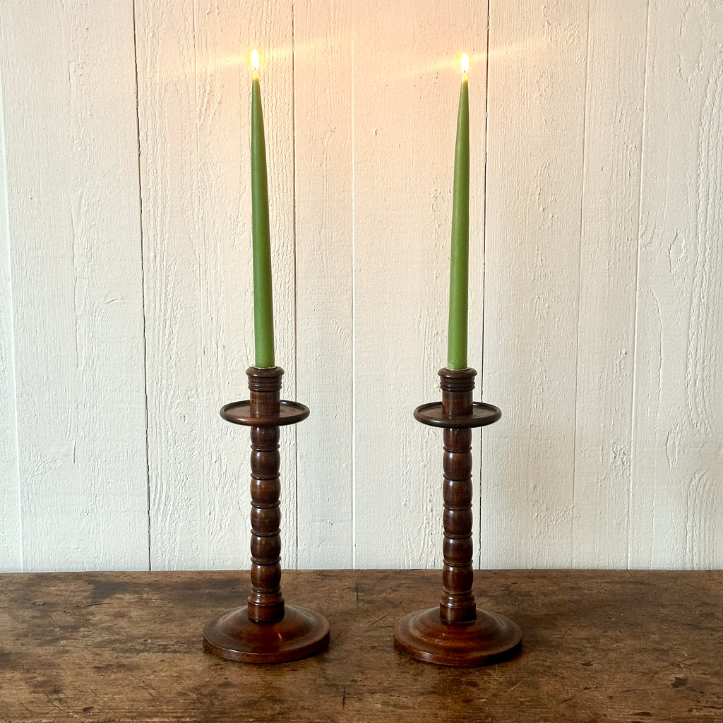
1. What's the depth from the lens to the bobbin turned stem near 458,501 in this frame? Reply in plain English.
The camera is 1.28 m from the bobbin turned stem near 458,501.
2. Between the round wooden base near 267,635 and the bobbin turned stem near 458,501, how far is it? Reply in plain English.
roughly 0.23 m
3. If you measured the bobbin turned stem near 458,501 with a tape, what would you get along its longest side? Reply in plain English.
0.25 m or so.
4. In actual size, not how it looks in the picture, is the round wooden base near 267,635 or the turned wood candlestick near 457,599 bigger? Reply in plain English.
The turned wood candlestick, in real size.
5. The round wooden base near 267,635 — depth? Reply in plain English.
That's 1.27 m.
